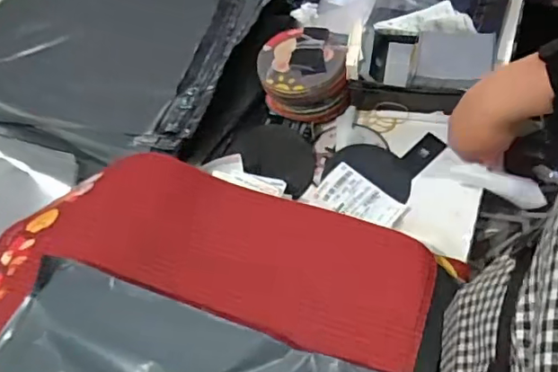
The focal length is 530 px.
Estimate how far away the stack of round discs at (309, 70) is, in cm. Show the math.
Edge pixels: (303, 27), (303, 123)
Physical size: about 15.7 cm
Size in pixels = 123 - 27 = 96 px
Depth = focal length * physical size / size in pixels = 530 * 15.7 / 96 = 86.7 cm
